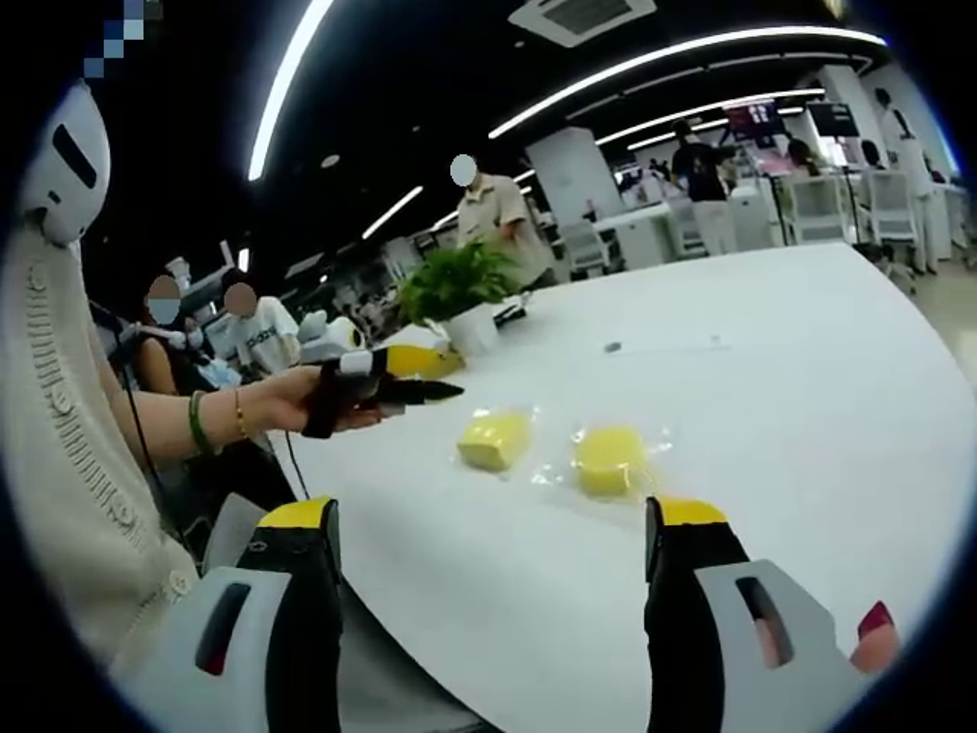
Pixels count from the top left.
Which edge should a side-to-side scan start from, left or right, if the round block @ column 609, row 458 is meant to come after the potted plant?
left
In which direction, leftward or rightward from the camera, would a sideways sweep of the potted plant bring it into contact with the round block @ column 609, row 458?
rightward
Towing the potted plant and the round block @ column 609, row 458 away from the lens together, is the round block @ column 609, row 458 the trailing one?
yes
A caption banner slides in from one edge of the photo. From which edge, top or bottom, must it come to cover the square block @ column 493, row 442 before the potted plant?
bottom
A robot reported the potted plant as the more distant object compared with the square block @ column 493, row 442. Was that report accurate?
yes
